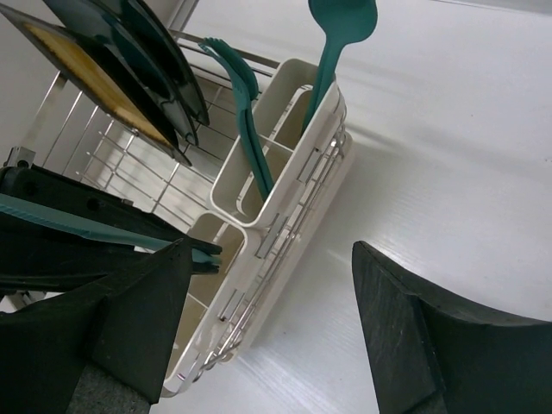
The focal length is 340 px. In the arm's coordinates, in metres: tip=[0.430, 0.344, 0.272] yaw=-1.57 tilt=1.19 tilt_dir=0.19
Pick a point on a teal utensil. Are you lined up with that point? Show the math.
Teal utensil: pixel (348, 21)
Going straight down, the gripper lands at: (376, 279)
Offset right in the picture ≈ 0.034 m (measured in the arm's xy plane; from this camera angle, the point appears left of the landing spot)
Offset up in the picture ≈ 0.133 m
Picture right, in the arm's axes = (cos(yaw), sin(yaw)) = (cos(-1.57), sin(-1.57)) = (0.001, -1.000)
Picture up, in the arm's axes = (-sin(yaw), cos(yaw)) = (1.000, 0.001)
Move = offset right * picture right + offset up * picture up = 0.034 * (0.001, -1.000) + 0.133 * (1.000, 0.001) = (0.133, -0.034) m
Target = tip + move = (0.430, 0.344) + (0.133, -0.034) = (0.563, 0.310) m
Length of the move = sqrt(0.133^2 + (-0.034)^2) = 0.137 m
Lined up (within 0.02 m)? 0.137 >= 0.02, so no
